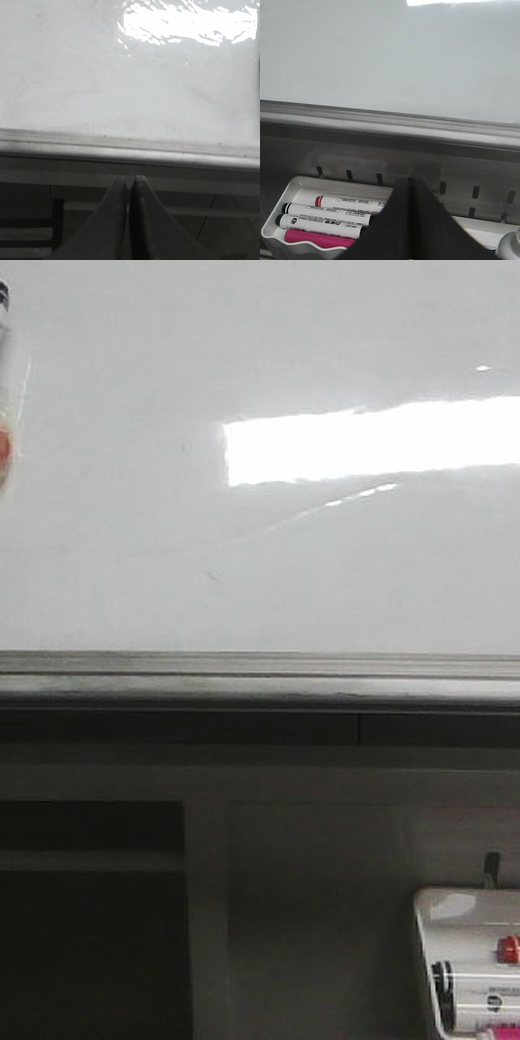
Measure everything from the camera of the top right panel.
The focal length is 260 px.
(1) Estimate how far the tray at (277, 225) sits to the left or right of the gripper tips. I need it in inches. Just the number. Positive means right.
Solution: -6.3
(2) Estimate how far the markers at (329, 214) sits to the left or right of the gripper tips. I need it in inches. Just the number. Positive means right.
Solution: -3.8
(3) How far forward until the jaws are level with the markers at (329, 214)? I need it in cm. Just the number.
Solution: 16.3
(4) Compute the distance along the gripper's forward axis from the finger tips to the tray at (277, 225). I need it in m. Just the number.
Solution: 0.159
